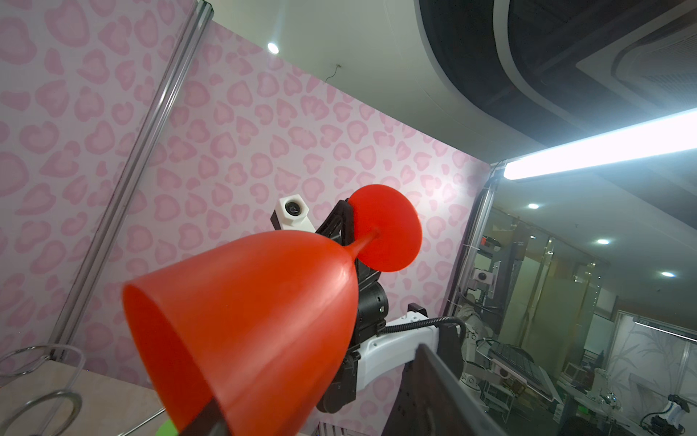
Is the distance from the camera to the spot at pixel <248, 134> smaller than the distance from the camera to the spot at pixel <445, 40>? Yes
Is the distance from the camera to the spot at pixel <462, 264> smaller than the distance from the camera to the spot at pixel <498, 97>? Yes
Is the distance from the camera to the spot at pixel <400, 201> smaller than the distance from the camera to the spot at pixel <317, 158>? Yes
